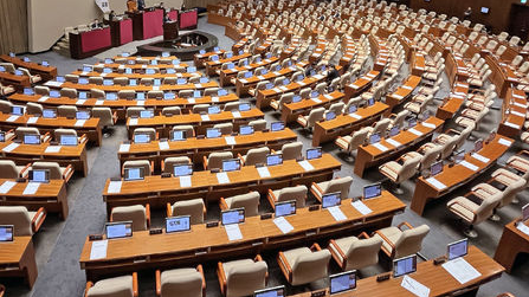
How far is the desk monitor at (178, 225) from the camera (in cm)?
562.1
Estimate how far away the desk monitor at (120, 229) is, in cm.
540.6
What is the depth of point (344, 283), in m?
4.645
